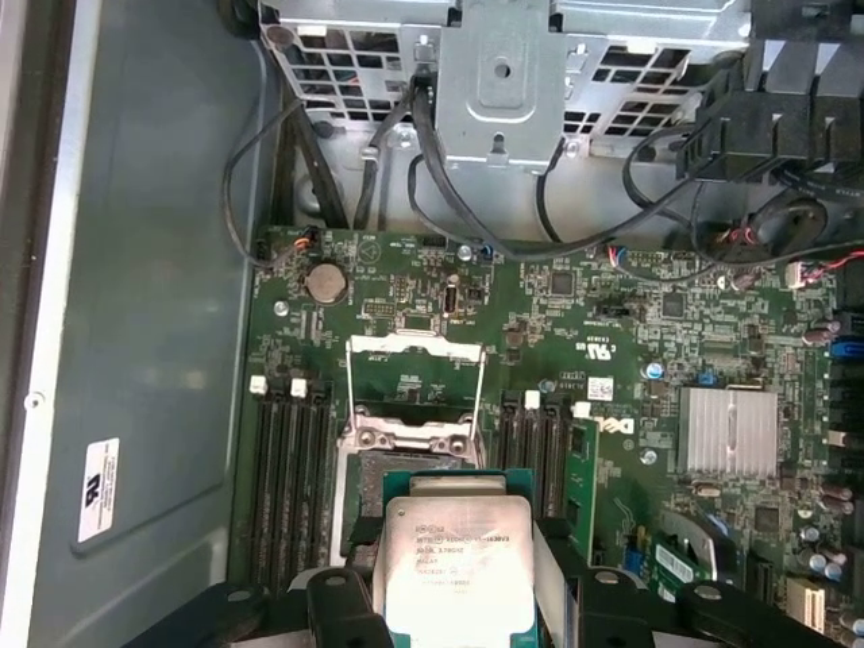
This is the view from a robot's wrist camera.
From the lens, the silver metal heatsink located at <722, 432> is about 262 millimeters away.
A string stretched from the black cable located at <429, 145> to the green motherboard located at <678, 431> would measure 188 millimeters.
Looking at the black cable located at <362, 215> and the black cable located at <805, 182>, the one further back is the black cable located at <362, 215>.
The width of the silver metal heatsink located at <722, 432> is 47 millimeters.
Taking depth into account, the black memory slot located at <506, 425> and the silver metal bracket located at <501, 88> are 156 millimeters apart.
